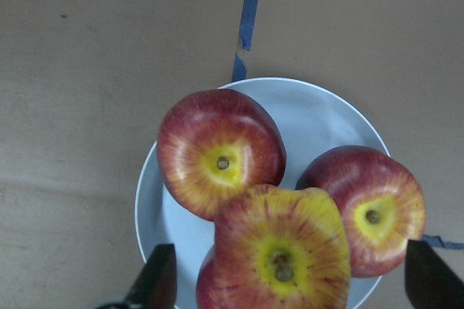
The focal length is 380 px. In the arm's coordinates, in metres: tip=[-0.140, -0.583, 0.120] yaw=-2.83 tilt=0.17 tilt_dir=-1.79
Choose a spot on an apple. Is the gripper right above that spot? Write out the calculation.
Apple: pixel (220, 147)
Going straight down, the gripper lands at: (288, 252)
Error right in the image ≈ -0.030 m
Error up in the image ≈ 0.044 m
Image right, in the arm's axes = (cos(yaw), sin(yaw)) = (cos(-2.83), sin(-2.83)) = (-0.952, -0.307)
Image up, in the arm's axes = (-sin(yaw), cos(yaw)) = (0.307, -0.952)
Move = error right × image right + error up × image up = -0.030 × (-0.952, -0.307) + 0.044 × (0.307, -0.952) = (0.042, -0.033) m
New position = tip + move = (-0.140, -0.583) + (0.042, -0.033) = (-0.098, -0.616) m
Length of the move = √(0.042² + (-0.033)²) = 0.053 m
Lined up (within 0.02 m)? 0.053 ≥ 0.02, so no
